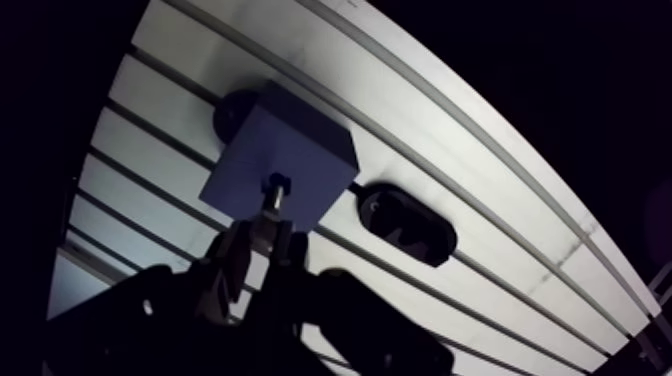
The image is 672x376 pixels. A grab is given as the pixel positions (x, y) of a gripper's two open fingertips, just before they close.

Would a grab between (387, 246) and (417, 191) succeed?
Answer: Yes

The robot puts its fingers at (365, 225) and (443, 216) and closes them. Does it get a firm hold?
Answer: No

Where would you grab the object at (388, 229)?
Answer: [[399, 257], [427, 187]]

